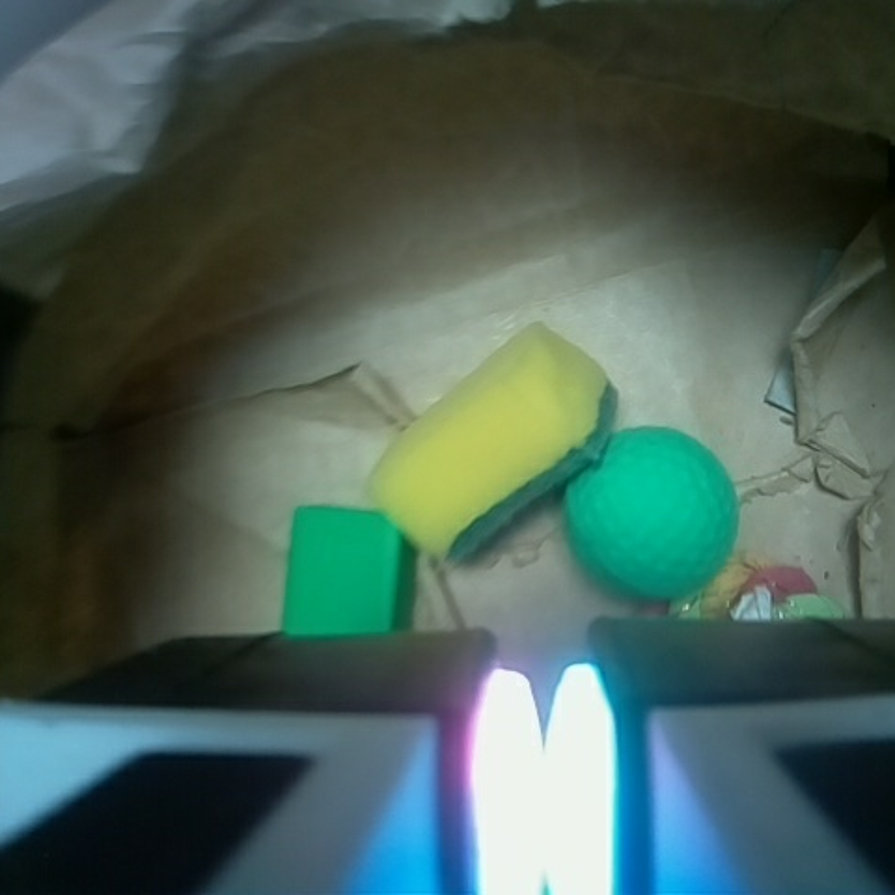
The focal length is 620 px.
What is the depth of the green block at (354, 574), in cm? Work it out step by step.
True size: about 2.9 cm
Endpoints: (288, 569), (413, 580)
Size in the image = sqrt((413 - 288)^2 + (580 - 569)^2) = 125 px
Distance = focal length * true size / size in the image = 620 * 2.9 / 125 = 14.4 cm
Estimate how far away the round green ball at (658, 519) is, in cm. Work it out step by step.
True size: about 3.8 cm
Endpoints: (596, 464), (717, 571)
Size in the image = sqrt((717 - 596)^2 + (571 - 464)^2) = 162 px
Distance = focal length * true size / size in the image = 620 * 3.8 / 162 = 14.5 cm
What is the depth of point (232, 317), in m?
0.15
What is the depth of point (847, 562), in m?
0.16
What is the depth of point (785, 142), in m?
0.16
